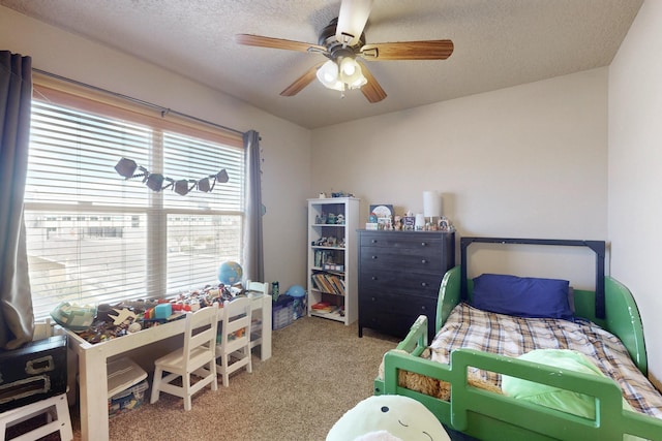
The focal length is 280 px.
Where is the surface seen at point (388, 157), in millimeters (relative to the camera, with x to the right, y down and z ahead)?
(676, -743, 3279)

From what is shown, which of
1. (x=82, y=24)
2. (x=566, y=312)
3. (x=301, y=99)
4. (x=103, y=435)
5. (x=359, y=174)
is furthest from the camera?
(x=359, y=174)

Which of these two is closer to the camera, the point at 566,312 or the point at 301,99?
the point at 566,312

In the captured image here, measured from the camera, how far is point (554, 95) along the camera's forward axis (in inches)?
94.9

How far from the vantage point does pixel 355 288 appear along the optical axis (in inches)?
133

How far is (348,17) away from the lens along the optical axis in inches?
52.2

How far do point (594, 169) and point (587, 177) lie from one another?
71 millimetres

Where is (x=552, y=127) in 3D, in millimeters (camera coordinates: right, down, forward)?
(1937, -813, 2430)

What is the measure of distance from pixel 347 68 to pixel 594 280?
2592 millimetres

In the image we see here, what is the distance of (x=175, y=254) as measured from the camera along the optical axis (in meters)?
2.41

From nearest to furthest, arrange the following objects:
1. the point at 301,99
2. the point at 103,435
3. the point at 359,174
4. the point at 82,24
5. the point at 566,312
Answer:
the point at 103,435 < the point at 82,24 < the point at 566,312 < the point at 301,99 < the point at 359,174

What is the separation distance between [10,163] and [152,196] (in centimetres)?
81

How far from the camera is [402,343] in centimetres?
142

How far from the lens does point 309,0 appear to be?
155cm

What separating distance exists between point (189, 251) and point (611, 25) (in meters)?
3.47

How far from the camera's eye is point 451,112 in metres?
2.87

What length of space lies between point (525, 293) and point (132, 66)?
360cm

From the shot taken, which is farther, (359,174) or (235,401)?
(359,174)

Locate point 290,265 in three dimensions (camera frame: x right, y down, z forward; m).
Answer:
(-0.53, 0.59, 3.59)

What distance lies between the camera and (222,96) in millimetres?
2748

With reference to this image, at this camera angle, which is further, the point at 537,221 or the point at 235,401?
the point at 537,221

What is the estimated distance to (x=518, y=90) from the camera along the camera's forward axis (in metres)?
2.55

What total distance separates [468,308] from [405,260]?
65 cm
